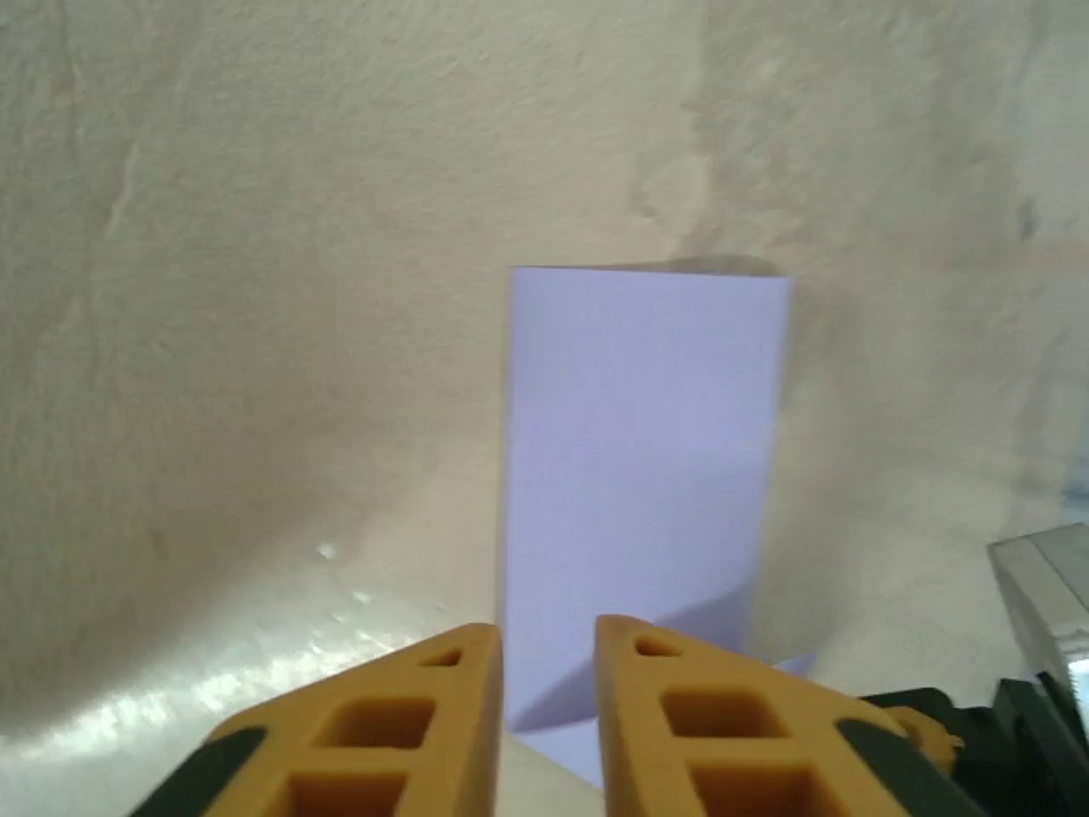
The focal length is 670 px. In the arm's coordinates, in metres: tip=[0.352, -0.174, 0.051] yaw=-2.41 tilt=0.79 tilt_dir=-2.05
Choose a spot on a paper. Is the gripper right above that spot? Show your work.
Paper: at (644, 373)
Where the gripper would land: (406, 565)
Gap right in the picture ≈ 0.064 m
Gap up in the picture ≈ 0.029 m
Picture right, in the arm's axes = (cos(yaw), sin(yaw)) = (cos(-2.41), sin(-2.41)) = (-0.744, -0.668)
Picture up, in the arm's axes = (-sin(yaw), cos(yaw)) = (0.668, -0.744)
Move = gap right × picture right + gap up × picture up = 0.064 × (-0.744, -0.668) + 0.029 × (0.668, -0.744) = (-0.028, -0.064) m
Goal = tip + move = (0.352, -0.174) + (-0.028, -0.064) = (0.324, -0.238) m
Length of the move = √((-0.028)² + (-0.064)²) = 0.070 m
Lined up (within 0.02 m)? 0.070 ≥ 0.02, so no
